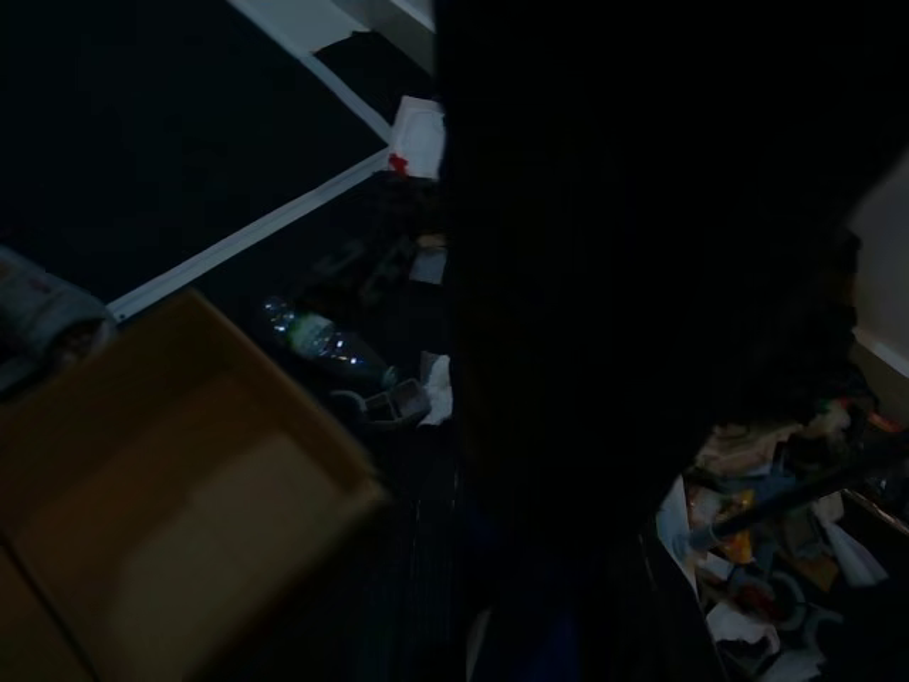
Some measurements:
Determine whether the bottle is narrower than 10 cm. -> yes
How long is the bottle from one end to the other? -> 19.1 cm
